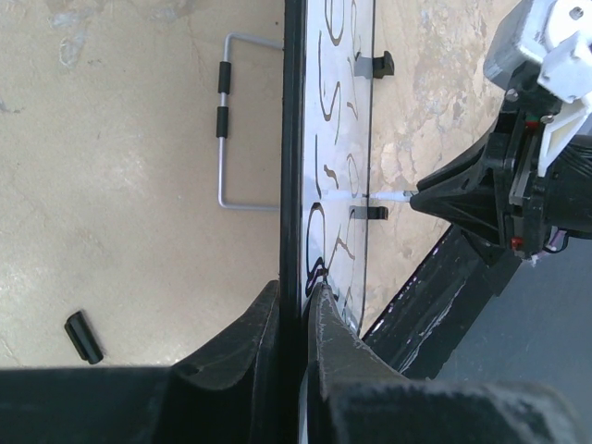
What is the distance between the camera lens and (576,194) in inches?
8.19

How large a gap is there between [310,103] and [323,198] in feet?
0.128

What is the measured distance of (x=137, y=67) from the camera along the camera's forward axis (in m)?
0.324

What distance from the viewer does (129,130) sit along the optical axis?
1.063ft

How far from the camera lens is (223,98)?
0.351 m

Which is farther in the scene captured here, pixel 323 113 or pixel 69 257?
pixel 69 257

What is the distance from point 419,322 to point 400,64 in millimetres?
293

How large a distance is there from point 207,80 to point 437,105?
267 mm

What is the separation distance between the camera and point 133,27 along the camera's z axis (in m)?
0.322

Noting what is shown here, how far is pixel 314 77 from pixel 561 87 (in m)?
0.109

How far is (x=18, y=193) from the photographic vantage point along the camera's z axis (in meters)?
0.296

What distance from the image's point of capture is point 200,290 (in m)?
0.353

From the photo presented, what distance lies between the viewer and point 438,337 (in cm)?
46.4

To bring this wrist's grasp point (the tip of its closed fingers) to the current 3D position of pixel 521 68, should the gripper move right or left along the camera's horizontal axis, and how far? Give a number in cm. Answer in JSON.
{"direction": "right", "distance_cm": 9.7}

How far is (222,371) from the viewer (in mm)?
72

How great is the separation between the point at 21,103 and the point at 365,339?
1.214 feet

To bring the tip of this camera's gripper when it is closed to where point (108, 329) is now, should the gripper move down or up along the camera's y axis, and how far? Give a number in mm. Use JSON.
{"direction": "down", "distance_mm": 61}

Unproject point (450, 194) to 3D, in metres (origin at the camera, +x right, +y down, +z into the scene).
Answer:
(0.111, -0.019, 0.277)

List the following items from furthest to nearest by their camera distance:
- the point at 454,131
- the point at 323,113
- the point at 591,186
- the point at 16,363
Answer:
the point at 454,131 → the point at 16,363 → the point at 591,186 → the point at 323,113

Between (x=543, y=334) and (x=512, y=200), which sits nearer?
(x=512, y=200)

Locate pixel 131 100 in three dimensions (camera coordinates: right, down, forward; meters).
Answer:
(-0.130, -0.097, 0.324)

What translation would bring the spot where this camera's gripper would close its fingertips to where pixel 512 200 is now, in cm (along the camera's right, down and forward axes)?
(11.5, -3.7, 5.7)

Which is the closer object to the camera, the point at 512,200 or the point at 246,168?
the point at 512,200

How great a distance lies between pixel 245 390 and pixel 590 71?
178 millimetres

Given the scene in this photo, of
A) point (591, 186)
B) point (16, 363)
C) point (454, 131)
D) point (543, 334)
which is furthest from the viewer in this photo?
point (543, 334)

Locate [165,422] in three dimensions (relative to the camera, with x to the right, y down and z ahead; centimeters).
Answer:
(-1.1, 1.7, 3.4)

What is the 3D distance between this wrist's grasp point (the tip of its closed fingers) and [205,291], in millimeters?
224
